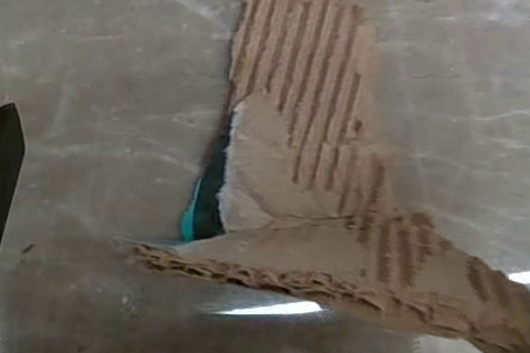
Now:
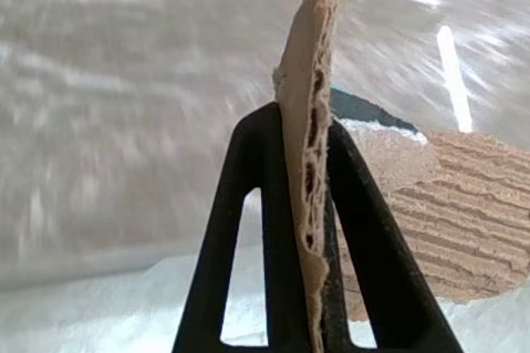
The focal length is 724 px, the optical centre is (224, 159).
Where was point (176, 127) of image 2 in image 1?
out of view
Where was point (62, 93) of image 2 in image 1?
out of view
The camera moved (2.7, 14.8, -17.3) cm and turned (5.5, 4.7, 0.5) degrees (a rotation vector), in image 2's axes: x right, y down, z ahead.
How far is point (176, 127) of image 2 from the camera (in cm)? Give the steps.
Same point in image 1: out of view, so can't triangulate
Depth by eye ≈ 31.0 cm
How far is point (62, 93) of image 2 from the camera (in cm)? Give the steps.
Same point in image 1: out of view, so can't triangulate
Depth by eye ≈ 30.4 cm
